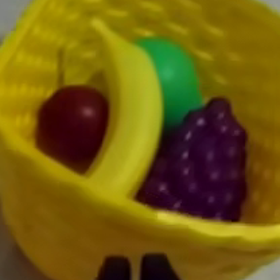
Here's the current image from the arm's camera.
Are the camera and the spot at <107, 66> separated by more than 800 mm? No
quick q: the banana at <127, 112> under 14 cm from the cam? No
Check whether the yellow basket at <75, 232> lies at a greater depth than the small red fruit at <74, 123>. No
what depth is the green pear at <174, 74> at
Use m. The depth is 0.355 m.
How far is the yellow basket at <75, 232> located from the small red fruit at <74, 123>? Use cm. Close to 9.6 cm.
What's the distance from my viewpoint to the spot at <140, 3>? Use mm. Approximately 383 mm.
